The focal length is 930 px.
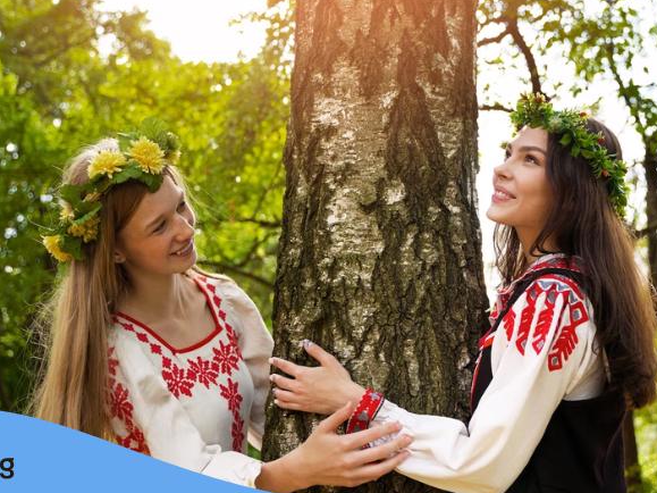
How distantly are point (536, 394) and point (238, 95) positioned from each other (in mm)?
5646

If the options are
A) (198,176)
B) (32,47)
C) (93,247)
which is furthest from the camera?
(32,47)

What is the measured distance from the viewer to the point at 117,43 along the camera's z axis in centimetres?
1313

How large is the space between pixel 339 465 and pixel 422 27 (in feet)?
3.83

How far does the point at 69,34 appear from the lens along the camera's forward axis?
13.1m

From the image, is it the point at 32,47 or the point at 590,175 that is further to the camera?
the point at 32,47

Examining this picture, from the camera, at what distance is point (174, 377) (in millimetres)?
2726

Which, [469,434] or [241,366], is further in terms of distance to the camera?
[241,366]

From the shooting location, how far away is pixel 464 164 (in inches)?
98.7

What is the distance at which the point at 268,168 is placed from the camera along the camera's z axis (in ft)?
26.6

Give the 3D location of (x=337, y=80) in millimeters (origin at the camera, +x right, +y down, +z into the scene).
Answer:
(24, -439, 2469)

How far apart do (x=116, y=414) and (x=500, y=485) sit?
3.64 feet

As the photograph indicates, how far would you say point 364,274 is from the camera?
2.35 meters

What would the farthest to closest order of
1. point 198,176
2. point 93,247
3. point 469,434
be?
point 198,176 → point 93,247 → point 469,434

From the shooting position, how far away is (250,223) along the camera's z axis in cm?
862

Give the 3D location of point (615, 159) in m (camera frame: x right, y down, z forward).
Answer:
(0.78, -0.24, 2.52)

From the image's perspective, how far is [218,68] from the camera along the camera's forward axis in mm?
7760

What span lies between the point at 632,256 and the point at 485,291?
15.6 inches

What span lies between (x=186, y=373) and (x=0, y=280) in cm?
639

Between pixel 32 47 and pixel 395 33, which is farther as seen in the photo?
pixel 32 47

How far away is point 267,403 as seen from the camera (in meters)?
2.47

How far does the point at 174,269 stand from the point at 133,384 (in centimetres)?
36

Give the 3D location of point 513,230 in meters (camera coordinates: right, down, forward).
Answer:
(0.55, -0.05, 2.78)
